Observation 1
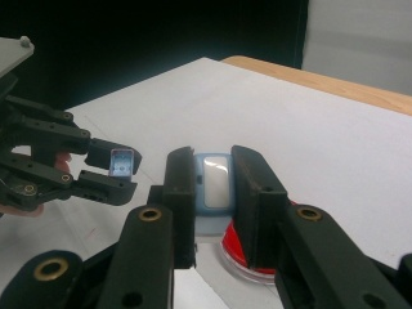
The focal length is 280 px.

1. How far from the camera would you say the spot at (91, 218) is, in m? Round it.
0.27
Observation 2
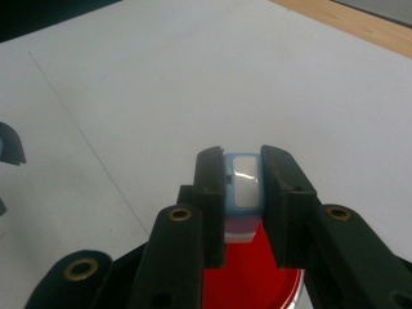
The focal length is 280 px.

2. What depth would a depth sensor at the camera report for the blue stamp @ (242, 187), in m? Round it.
0.08
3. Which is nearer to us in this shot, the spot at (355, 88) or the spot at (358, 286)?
spot at (358, 286)
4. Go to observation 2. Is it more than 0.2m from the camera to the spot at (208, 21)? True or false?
true
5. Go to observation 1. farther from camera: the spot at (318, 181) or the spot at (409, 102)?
spot at (409, 102)
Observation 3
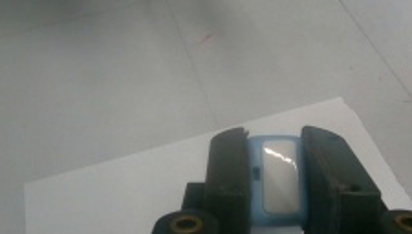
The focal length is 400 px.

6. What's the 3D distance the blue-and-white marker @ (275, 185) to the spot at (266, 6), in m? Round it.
0.16
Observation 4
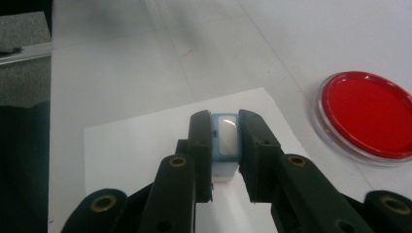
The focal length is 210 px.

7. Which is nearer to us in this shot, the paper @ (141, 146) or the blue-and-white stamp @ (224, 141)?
blue-and-white stamp
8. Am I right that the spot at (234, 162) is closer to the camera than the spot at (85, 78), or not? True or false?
true
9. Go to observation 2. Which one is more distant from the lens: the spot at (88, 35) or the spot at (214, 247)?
spot at (88, 35)
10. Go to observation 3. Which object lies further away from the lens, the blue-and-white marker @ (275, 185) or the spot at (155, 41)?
spot at (155, 41)
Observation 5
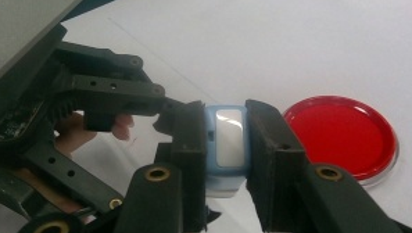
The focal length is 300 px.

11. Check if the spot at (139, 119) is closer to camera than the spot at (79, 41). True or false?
true
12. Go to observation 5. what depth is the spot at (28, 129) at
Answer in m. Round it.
0.12
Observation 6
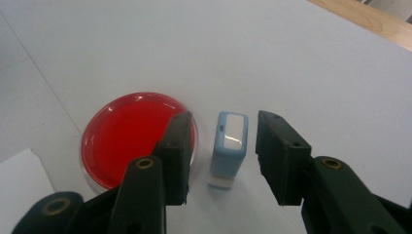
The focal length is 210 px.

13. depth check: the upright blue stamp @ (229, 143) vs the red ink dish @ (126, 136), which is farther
red ink dish
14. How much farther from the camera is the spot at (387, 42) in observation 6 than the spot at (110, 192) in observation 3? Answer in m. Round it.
0.06
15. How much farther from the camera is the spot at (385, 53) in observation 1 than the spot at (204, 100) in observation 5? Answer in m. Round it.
1.13
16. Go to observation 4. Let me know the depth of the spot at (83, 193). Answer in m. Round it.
0.13
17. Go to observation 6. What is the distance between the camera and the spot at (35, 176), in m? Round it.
0.14
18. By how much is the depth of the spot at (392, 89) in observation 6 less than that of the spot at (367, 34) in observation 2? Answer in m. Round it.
0.15
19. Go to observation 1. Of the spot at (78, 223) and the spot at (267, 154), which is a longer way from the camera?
spot at (267, 154)
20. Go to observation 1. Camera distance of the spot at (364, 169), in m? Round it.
0.29
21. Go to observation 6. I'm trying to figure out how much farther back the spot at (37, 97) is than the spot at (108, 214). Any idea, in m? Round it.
0.11
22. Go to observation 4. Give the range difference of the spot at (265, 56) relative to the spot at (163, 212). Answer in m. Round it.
0.16
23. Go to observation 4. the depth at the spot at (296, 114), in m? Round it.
0.17
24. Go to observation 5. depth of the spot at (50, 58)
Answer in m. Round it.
0.14
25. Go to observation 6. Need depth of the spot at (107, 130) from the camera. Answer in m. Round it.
0.15
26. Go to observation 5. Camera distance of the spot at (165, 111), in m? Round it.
0.17
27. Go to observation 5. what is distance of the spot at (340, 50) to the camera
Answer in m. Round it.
0.30
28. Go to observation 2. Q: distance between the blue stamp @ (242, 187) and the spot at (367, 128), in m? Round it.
0.19
